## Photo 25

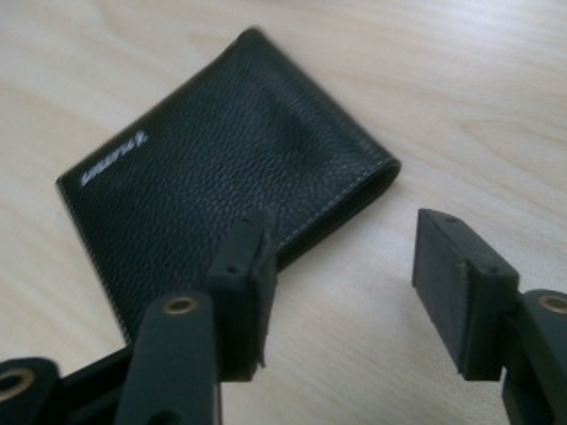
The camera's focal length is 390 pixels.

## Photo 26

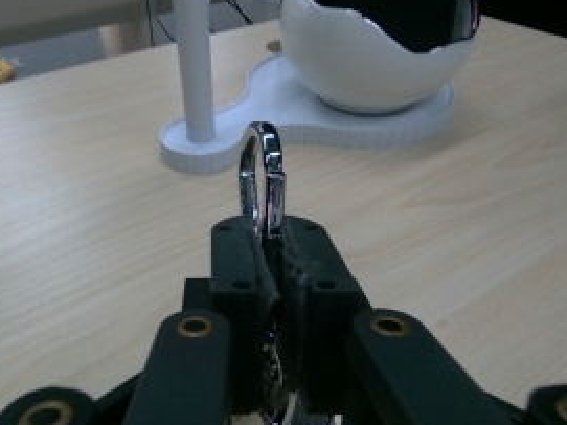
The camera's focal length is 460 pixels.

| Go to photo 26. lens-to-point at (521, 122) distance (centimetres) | 37.6 |
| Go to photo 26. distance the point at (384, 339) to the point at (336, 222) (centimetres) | 20.2 |
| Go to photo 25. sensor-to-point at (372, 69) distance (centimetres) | 16.8 |
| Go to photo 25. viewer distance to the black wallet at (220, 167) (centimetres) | 16.2 |
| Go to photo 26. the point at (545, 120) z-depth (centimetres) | 38.0 |
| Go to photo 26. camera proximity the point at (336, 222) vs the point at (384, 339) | point at (384, 339) |
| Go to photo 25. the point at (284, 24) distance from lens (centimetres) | 19.0 |
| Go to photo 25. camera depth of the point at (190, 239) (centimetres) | 15.3 |
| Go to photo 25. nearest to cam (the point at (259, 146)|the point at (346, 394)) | point at (346, 394) |
